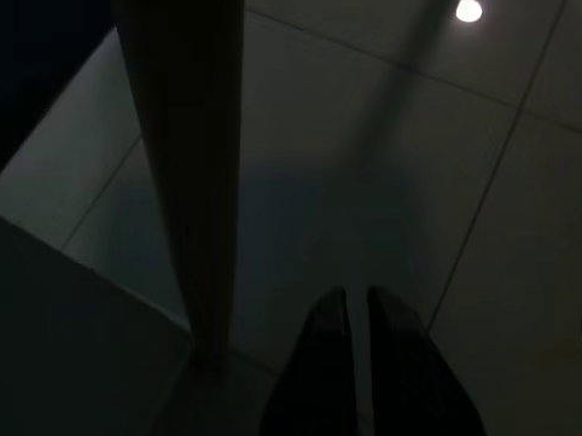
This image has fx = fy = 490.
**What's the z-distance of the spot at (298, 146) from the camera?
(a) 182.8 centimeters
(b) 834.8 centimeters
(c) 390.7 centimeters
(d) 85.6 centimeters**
(d)

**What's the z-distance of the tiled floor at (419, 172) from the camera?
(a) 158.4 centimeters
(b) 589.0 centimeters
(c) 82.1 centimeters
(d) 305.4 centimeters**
(c)

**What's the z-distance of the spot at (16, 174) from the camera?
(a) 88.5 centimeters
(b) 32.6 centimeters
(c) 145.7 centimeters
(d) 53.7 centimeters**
(a)

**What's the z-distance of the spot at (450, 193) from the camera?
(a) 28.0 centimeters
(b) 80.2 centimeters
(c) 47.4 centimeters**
(b)

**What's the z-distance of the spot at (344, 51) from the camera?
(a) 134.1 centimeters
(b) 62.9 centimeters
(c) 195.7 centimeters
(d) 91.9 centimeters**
(d)

